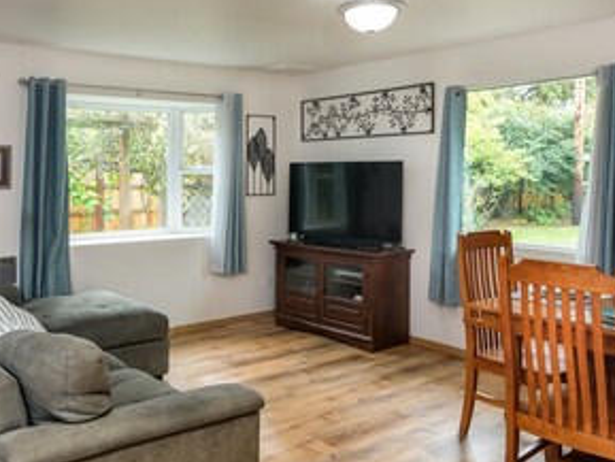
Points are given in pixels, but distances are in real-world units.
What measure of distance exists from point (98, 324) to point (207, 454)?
1950 mm

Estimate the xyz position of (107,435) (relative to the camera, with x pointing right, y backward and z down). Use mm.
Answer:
(-615, -1971, 616)

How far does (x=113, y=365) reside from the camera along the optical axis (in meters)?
3.19

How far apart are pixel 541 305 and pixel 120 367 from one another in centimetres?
190

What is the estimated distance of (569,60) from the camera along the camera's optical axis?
172 inches

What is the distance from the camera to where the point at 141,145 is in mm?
5314

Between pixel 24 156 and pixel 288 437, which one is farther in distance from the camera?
pixel 24 156

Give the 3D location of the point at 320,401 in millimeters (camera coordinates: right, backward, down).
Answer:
(51, -4076, 1013)

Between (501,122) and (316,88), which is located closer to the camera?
(501,122)

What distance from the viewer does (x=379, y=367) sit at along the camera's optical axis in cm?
482

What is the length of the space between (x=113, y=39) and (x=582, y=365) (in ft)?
11.0

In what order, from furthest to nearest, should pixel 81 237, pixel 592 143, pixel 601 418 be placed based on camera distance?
pixel 81 237
pixel 592 143
pixel 601 418

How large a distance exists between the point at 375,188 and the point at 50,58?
275cm

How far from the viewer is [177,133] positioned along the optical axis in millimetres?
5509

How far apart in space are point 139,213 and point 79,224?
1.80ft

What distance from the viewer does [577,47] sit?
14.2 ft

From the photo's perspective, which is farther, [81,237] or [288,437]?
[81,237]

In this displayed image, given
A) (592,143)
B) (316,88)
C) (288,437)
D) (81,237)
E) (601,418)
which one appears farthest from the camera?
(316,88)

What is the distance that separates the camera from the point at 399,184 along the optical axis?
17.3 ft

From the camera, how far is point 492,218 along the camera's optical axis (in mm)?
5104

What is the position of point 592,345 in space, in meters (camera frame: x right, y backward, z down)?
(0.99, -2.52, 0.40)

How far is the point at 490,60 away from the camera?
4.75m

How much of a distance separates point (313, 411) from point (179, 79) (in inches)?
115
